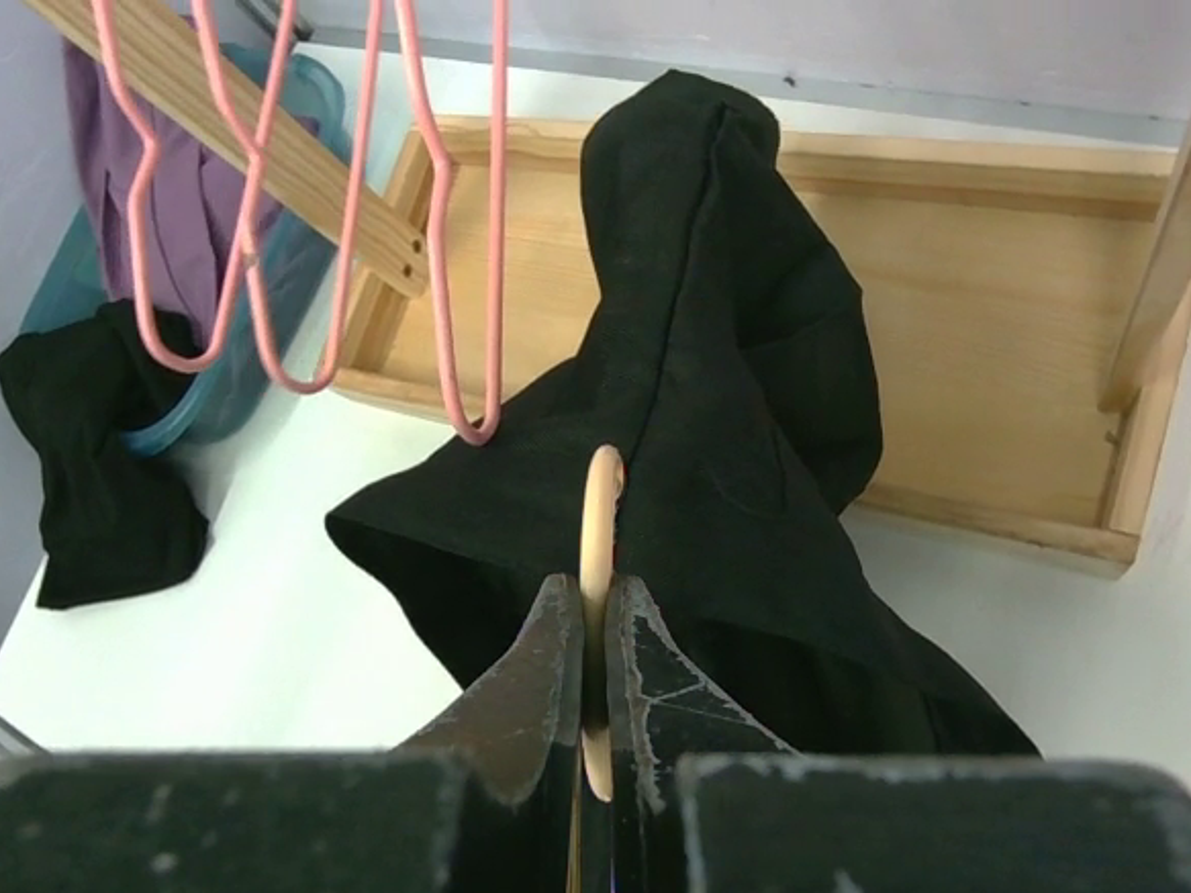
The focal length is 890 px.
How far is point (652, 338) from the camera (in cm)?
21.8
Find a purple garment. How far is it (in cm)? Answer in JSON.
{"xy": [199, 182], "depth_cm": 74.3}
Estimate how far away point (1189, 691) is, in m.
0.47
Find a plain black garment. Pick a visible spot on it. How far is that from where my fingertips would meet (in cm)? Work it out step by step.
Where the fingertips would meet: pixel (596, 593), depth ~ 15.0 cm
Plain black garment: pixel (84, 383), depth ~ 71.6 cm
Forward = object depth - fingertip depth = 71.6 - 15.0 = 56.6 cm
Right of the fingertips ~ -42.4 cm
Down from the fingertips ~ -10.7 cm
Distance = sqrt(forward**2 + right**2 + down**2) = sqrt(56.6**2 + (-42.4)**2 + (-10.7)**2) = 71.5 cm
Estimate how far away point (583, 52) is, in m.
0.74
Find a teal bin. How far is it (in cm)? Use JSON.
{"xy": [223, 397], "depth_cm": 72.6}
